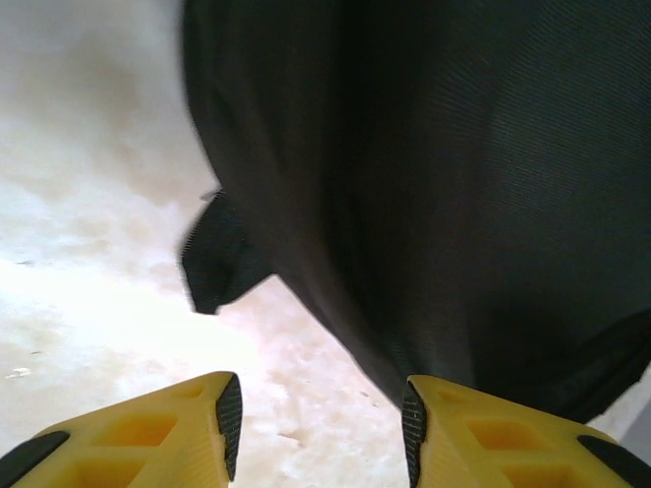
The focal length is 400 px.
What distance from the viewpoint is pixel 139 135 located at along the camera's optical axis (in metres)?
0.15

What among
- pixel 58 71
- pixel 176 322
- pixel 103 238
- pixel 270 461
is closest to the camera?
pixel 58 71

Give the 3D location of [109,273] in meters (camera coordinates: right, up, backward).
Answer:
(-0.087, -0.011, -0.165)

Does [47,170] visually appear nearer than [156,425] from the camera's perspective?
No

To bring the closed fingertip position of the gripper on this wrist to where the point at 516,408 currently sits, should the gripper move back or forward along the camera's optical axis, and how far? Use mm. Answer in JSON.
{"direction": "back", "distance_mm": 21}

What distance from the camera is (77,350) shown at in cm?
17.0

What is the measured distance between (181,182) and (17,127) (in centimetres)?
5.7

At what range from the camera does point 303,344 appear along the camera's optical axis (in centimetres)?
22.8

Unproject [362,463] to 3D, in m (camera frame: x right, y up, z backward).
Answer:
(0.033, -0.160, -0.296)

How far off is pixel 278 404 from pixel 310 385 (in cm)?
2.2

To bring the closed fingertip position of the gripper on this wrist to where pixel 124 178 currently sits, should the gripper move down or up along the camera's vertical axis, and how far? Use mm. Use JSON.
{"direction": "up", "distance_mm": 61}

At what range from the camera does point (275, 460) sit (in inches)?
9.87

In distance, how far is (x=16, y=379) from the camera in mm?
163

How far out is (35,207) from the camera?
0.14 metres

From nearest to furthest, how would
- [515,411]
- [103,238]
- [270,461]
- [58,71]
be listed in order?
1. [515,411]
2. [58,71]
3. [103,238]
4. [270,461]

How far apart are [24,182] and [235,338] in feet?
0.37

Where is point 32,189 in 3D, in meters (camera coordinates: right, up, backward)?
(-0.103, 0.021, -0.143)

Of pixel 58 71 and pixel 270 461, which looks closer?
pixel 58 71

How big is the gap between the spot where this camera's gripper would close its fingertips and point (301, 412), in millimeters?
167

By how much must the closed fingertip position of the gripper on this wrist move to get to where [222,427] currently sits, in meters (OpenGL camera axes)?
(-0.020, -0.001, 0.015)

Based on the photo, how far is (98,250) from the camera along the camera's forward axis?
0.525ft

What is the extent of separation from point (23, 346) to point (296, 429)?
0.16 meters

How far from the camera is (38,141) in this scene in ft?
0.45

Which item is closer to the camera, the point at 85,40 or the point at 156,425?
the point at 156,425

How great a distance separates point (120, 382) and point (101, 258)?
0.205 ft

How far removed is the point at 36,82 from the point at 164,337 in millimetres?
113

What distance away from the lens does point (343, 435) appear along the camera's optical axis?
27.3 cm
